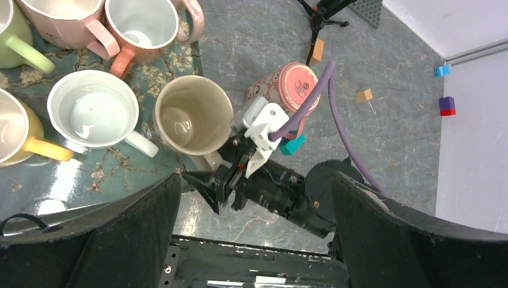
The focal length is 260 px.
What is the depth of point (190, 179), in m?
0.35
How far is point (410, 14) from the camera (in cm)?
78.8
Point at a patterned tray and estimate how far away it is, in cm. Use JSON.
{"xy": [48, 186], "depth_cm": 33.3}
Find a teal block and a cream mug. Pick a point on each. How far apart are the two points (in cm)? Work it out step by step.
Teal block: pixel (288, 145), depth ≈ 50.5 cm
Cream mug: pixel (193, 111), depth ≈ 38.8 cm
Gap across the image ≈ 16.5 cm
Depth gap = 50.5 - 38.8 = 11.7 cm
Distance = sqrt(gap across the image^2 + depth gap^2) = sqrt(16.5^2 + 11.7^2) = 20.2 cm
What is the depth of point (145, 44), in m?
0.39
